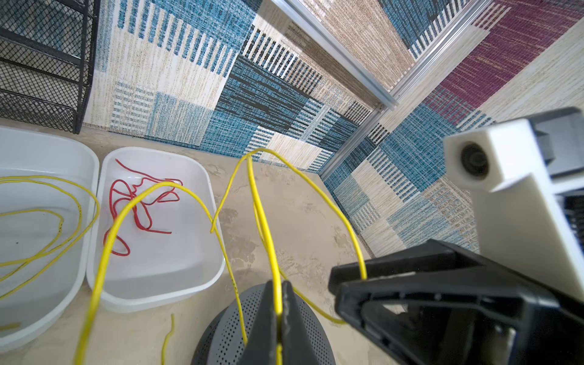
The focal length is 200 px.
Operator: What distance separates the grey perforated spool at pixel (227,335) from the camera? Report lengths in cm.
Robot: I'd say 25.4 centimeters.
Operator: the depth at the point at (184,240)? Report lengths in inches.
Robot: Looks like 14.4 inches.
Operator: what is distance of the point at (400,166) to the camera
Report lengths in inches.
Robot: 28.4 inches, roughly.
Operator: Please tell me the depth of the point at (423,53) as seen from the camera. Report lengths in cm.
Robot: 67.1 centimeters, roughly.
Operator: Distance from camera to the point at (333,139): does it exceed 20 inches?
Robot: yep
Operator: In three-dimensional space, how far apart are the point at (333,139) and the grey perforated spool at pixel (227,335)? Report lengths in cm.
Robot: I'd say 70.7 centimeters.
